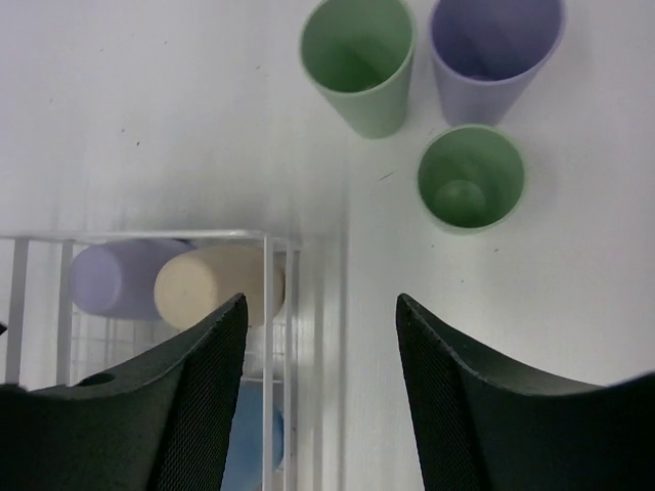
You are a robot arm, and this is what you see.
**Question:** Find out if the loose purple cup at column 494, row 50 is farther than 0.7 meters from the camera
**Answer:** no

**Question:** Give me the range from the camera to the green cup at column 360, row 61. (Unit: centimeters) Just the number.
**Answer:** 38

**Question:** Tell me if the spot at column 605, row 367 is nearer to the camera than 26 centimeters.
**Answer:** no

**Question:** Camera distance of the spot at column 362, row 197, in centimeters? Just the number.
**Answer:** 41

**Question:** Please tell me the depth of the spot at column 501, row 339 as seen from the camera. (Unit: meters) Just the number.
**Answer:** 0.36

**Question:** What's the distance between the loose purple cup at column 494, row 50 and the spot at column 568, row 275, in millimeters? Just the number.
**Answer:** 209

